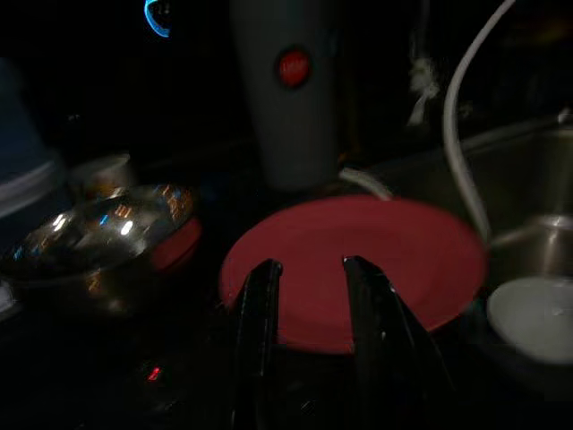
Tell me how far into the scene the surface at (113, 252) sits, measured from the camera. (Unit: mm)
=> Around 359 mm.
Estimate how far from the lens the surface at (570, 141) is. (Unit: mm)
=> Its depth is about 614 mm.
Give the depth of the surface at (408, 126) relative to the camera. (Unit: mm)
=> I'd estimate 645 mm.
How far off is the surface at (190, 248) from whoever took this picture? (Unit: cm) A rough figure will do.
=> 32 cm.
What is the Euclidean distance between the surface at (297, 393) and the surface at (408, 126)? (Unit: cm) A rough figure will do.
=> They're about 54 cm apart.
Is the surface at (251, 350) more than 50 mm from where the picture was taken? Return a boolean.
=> true
